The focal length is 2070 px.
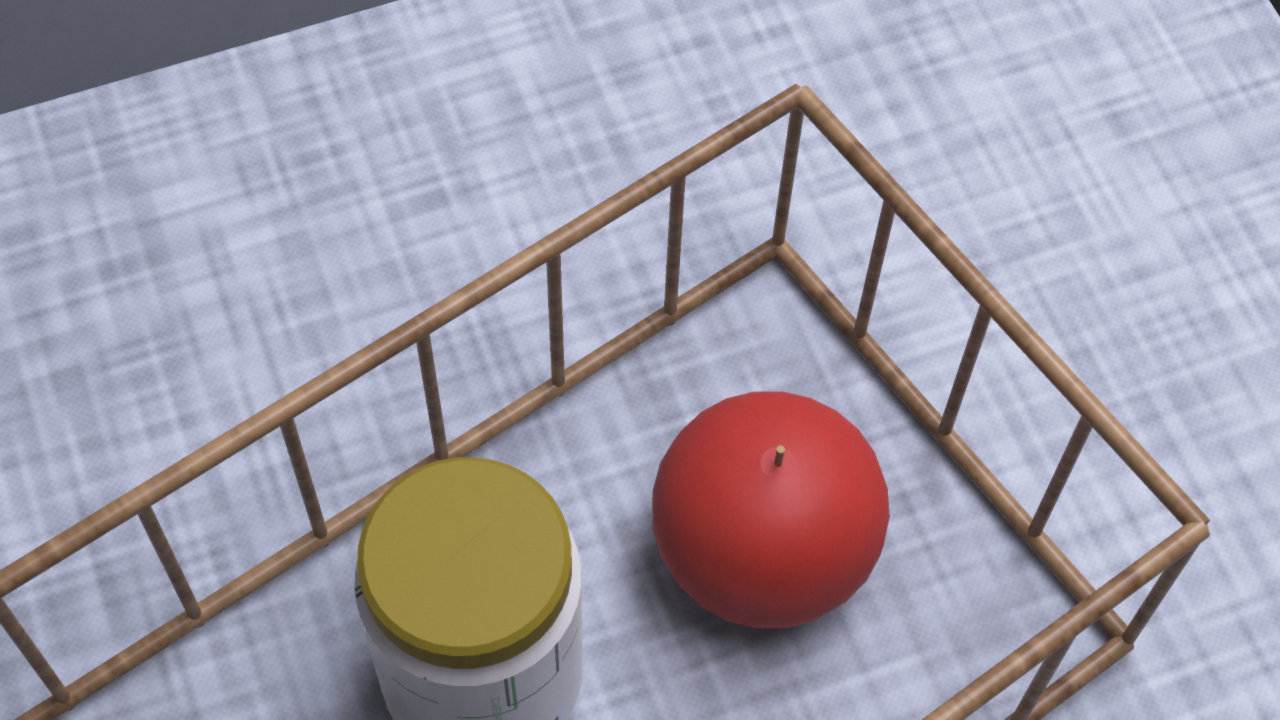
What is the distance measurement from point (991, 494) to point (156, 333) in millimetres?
299

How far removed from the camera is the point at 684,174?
65.1 centimetres

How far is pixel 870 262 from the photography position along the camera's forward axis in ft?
2.251

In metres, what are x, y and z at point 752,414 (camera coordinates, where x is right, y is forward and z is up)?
(0.035, 0.651, -0.017)

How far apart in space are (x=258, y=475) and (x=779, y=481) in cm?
19.0

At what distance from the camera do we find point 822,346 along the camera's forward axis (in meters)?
0.738

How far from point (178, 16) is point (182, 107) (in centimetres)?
53.9

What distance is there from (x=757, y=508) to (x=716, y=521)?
14 millimetres

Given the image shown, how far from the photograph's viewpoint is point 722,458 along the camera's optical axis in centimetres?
64.2

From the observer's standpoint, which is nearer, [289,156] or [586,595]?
[586,595]

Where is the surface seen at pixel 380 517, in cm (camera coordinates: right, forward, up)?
(-7.4, 59.1, -4.5)

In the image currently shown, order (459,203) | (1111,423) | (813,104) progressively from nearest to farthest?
(1111,423)
(813,104)
(459,203)

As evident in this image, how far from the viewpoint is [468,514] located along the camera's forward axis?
0.592m

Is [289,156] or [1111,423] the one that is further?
[289,156]

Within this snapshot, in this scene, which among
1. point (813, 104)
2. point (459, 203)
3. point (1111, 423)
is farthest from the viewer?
point (459, 203)

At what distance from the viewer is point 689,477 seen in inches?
25.41

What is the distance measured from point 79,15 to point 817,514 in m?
0.784

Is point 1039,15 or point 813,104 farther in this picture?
point 1039,15

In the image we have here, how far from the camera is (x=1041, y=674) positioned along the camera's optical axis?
62.1cm

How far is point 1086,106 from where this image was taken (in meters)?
0.788

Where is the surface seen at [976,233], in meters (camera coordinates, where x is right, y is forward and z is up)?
(0.124, 0.761, 0.047)

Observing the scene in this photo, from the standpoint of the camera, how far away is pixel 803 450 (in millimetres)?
641

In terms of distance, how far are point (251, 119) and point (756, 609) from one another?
282 millimetres
